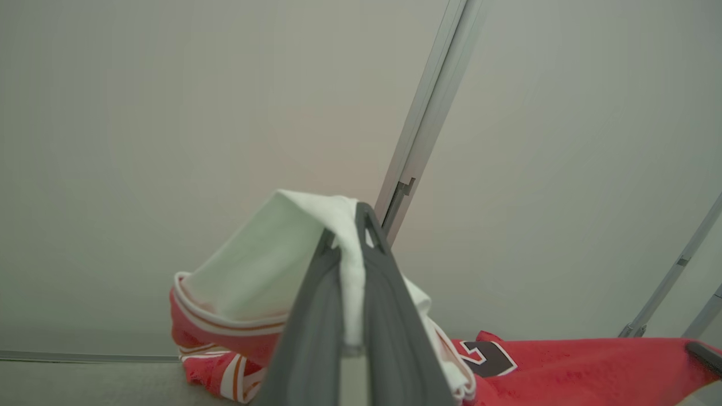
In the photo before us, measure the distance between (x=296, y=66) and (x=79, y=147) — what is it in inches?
11.89

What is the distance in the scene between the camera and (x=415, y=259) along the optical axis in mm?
582

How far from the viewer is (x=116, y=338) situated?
0.463 meters

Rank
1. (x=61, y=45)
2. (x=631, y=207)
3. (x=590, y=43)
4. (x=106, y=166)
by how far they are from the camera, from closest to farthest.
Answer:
(x=61, y=45)
(x=106, y=166)
(x=590, y=43)
(x=631, y=207)

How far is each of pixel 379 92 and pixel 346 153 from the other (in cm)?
10.8

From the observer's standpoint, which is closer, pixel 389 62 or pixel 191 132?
pixel 191 132

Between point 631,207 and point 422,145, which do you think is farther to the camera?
point 631,207

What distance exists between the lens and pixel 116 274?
0.423 meters

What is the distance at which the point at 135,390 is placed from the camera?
8.86 inches

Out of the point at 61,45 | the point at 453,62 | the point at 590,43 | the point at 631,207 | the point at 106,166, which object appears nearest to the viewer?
the point at 61,45

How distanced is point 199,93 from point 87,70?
0.417 ft

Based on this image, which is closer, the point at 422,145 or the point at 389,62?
the point at 389,62

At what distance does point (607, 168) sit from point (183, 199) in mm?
865

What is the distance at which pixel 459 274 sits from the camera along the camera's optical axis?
2.083 feet

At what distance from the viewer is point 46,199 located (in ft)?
1.167

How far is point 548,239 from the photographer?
26.49 inches

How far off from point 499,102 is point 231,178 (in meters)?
0.467

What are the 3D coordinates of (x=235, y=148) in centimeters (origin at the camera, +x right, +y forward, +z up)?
(-18.1, 40.1, 7.9)

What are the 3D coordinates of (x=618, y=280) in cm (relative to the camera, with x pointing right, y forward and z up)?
(78.7, 84.1, -23.7)

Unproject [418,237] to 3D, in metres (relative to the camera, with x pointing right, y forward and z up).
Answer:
(0.115, 0.561, -0.068)

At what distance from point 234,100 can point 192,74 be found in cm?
5.7

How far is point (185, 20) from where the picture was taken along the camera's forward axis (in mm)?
326

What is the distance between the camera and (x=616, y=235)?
0.746m
